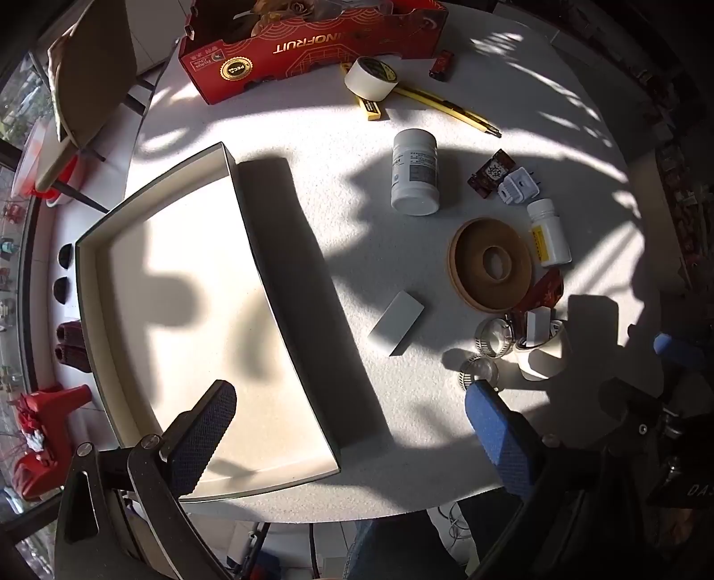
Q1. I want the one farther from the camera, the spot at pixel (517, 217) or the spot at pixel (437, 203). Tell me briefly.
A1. The spot at pixel (517, 217) is further.

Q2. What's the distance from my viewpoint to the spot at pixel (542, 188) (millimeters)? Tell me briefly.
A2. It's about 229 mm away.

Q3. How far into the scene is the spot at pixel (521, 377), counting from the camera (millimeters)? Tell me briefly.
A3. 219 mm.

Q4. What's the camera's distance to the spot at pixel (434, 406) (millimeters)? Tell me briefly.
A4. The spot at pixel (434, 406) sits about 216 mm away.

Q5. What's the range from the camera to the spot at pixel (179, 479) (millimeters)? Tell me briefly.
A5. About 56 mm from the camera.

